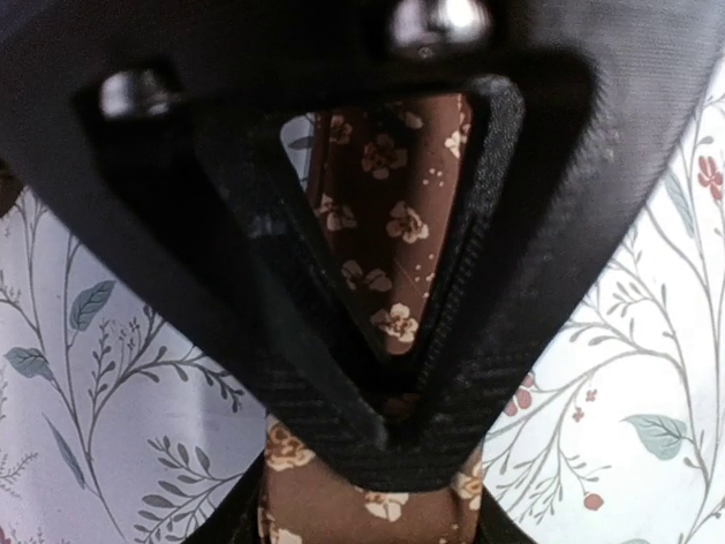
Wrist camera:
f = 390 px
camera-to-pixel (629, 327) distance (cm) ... 9.6
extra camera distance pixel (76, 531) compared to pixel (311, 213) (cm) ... 2.9
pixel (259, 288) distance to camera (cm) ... 4.1
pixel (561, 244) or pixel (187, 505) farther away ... pixel (187, 505)
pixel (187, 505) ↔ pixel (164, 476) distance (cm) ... 1.1
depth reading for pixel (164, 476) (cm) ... 9.8
